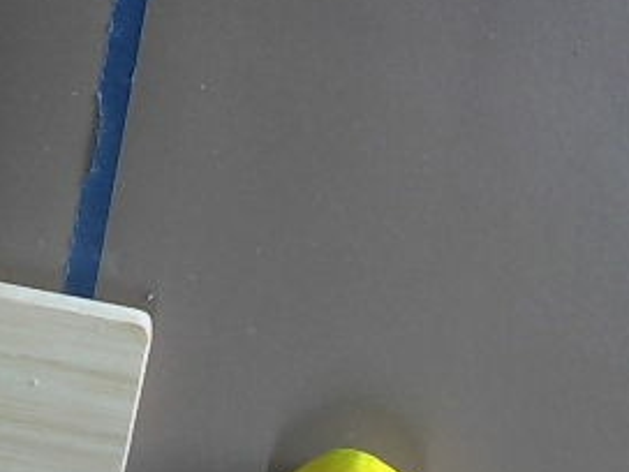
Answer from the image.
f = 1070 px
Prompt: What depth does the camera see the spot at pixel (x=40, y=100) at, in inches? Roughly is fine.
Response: The spot at pixel (x=40, y=100) sits about 13 in away.

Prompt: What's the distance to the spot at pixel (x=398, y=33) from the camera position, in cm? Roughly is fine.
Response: 34 cm or so.

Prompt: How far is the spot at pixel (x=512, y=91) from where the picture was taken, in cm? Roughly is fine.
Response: I'd say 35 cm.

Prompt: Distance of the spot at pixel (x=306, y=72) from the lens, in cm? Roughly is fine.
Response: 34 cm from the camera.

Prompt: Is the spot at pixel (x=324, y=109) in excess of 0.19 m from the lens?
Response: yes

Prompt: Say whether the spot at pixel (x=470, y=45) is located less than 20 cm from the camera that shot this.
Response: no

